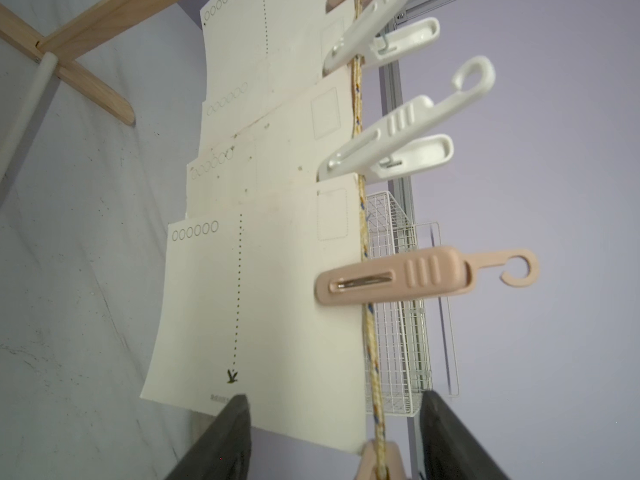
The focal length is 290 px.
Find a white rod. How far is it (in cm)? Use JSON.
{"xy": [45, 73], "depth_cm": 36.6}
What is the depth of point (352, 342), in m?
0.106
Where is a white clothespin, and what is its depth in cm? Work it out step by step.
Position in the image: (384, 154)
Opposite edges: (396, 108), (435, 167)
Apparent span = √((435 − 396)² + (167 − 108)²) = 71 px
Physical span ≈ 2.8 cm
Distance = focal length × physical span ÷ apparent span = 290 × 2.8 ÷ 71 = 11.4 cm
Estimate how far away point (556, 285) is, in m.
0.433
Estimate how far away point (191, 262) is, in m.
0.173
